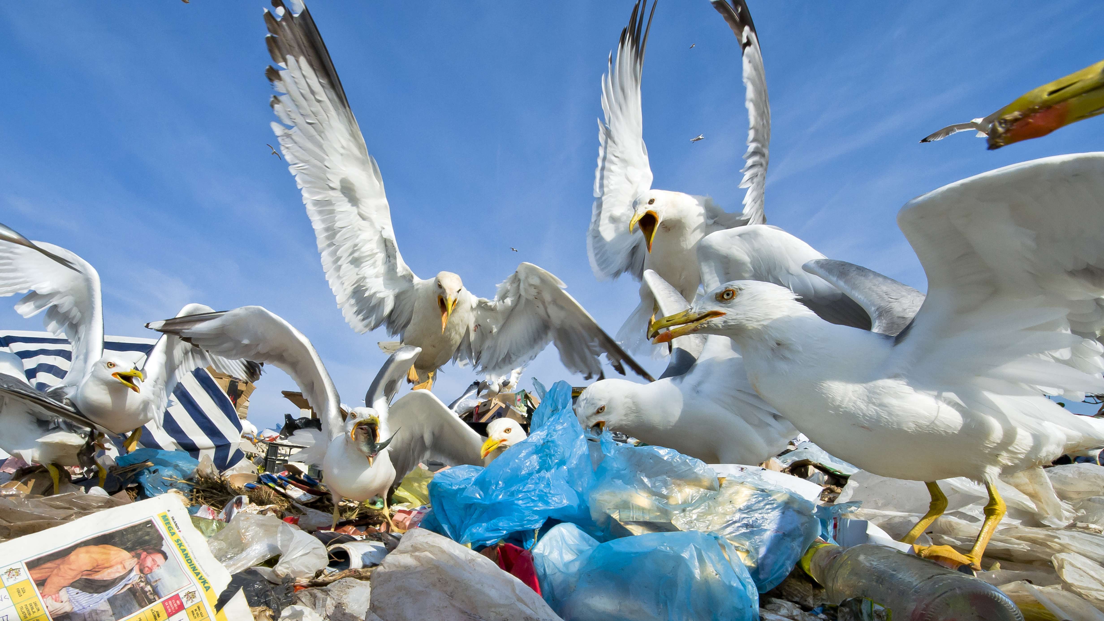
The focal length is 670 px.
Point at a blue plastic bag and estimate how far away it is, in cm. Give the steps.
Location: (519, 481)
Edge pixels: (437, 532), (585, 439)
Size in pixels = sqrt((585 - 437)^2 + (532 - 439)^2) = 175 px
Actual size: about 28.0 cm
Depth = focal length * actual size / size in pixels = 670 * 28.0 / 175 = 107.2 cm
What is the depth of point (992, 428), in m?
0.887
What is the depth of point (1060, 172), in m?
0.784
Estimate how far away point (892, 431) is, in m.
0.885
